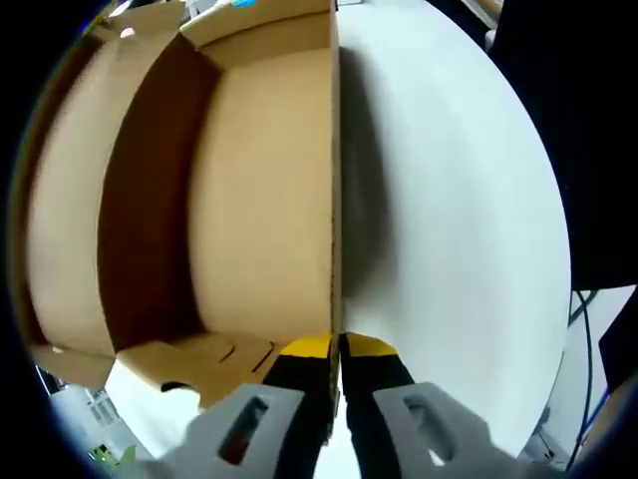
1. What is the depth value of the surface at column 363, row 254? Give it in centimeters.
Depth: 14.5 cm.
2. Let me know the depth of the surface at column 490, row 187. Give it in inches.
Somewhere near 5.3 in.
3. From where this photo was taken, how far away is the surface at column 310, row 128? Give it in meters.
0.144 m or so.
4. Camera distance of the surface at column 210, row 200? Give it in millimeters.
Its depth is about 150 mm.
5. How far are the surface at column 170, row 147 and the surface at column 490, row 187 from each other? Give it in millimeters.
Approximately 290 mm.
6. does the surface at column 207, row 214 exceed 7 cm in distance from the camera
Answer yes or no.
yes
